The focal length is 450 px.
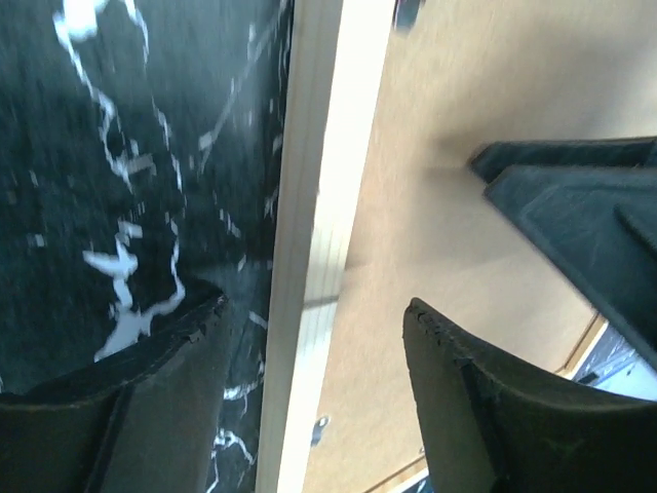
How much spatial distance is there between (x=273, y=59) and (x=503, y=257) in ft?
0.527

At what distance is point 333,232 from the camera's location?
0.433ft

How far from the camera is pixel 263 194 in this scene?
13.4cm

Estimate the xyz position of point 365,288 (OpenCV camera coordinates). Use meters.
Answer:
(0.015, 0.016, 0.174)

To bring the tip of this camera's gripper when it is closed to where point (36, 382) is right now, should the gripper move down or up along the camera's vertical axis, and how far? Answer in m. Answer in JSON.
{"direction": "down", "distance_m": 0.020}

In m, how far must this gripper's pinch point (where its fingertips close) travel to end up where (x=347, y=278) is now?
0.020

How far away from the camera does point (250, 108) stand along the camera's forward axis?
0.116m

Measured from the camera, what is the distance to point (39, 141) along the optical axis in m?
0.093

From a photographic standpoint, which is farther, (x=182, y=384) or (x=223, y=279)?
(x=223, y=279)

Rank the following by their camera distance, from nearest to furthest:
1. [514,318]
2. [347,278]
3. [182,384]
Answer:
[182,384], [347,278], [514,318]

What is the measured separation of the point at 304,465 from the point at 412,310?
113 mm

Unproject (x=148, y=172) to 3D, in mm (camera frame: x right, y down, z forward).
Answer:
(-45, -19, 110)

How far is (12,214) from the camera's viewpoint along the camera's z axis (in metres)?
0.098

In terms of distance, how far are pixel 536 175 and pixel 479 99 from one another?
0.041 metres

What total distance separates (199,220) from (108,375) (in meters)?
0.056

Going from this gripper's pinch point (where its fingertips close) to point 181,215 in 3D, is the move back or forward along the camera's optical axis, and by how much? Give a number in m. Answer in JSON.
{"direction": "back", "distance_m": 0.027}

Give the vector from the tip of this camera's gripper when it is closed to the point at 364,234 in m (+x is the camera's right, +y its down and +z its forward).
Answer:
(0.017, -0.023, 0.007)

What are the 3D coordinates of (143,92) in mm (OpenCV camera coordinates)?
(-42, -35, 100)

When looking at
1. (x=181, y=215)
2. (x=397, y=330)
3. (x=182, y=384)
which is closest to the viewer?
(x=182, y=384)

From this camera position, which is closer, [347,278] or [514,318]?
[347,278]

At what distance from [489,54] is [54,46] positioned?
122 mm

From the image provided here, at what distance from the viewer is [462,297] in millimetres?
223

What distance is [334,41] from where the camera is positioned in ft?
0.333

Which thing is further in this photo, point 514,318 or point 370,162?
point 514,318

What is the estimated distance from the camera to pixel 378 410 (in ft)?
0.790

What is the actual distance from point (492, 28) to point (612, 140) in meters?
0.059

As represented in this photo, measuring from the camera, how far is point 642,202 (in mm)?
123
